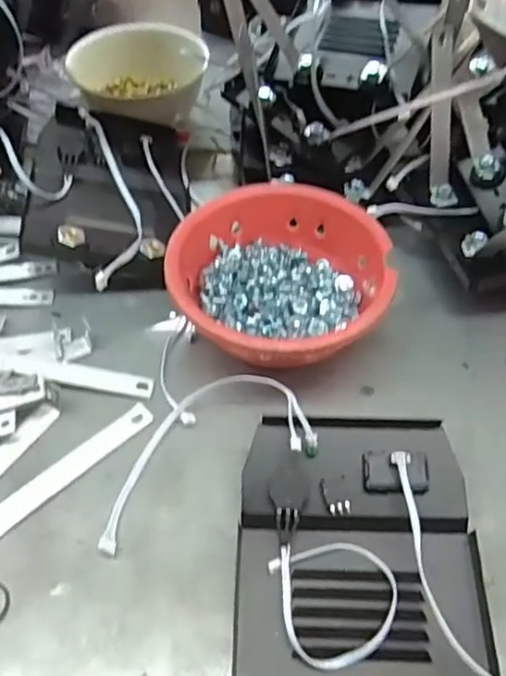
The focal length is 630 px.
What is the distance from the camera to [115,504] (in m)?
0.444

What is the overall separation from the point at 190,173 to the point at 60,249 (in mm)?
204

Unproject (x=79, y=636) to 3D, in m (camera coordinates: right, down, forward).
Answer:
(-0.106, 0.182, 0.394)

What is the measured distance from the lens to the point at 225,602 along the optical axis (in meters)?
0.399

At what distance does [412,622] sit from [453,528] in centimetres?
6.3

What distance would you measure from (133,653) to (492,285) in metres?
0.378

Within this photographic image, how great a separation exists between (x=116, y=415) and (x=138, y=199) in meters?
0.252

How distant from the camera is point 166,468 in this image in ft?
1.513

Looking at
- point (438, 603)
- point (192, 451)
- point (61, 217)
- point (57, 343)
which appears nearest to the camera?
point (438, 603)

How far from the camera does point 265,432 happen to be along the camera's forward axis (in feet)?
1.429

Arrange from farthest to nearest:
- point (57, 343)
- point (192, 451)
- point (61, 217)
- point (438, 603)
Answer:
point (61, 217) → point (57, 343) → point (192, 451) → point (438, 603)

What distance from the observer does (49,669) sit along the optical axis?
0.383 m

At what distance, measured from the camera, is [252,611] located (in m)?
0.392

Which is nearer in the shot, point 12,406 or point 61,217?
point 12,406

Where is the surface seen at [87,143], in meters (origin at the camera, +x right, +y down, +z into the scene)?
(-0.168, -0.197, 0.630)

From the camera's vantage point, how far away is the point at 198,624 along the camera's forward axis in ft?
1.295

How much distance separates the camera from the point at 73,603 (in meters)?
0.405

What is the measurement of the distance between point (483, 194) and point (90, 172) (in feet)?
1.266

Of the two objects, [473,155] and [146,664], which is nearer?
[146,664]

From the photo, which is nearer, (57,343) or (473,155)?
(57,343)

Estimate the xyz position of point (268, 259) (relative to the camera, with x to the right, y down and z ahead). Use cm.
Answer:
(1.4, -6.8, 54.6)

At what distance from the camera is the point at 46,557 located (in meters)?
0.423

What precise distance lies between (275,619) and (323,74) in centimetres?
51.1
